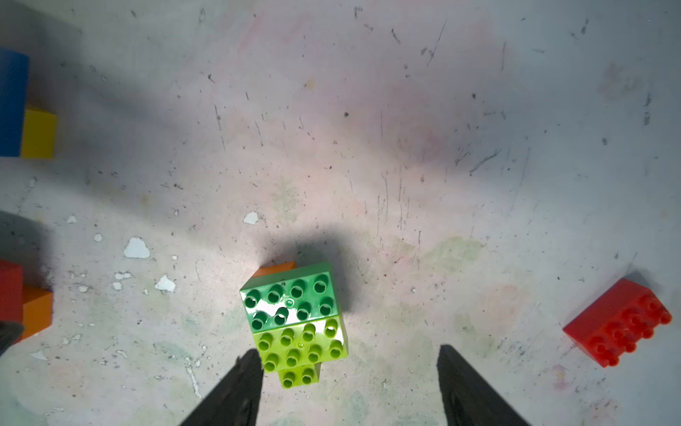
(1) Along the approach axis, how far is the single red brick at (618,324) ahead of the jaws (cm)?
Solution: 7.6 cm.
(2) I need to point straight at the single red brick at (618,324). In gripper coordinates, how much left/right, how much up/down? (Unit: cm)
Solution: Right: 22.2 cm; down: 6.9 cm.
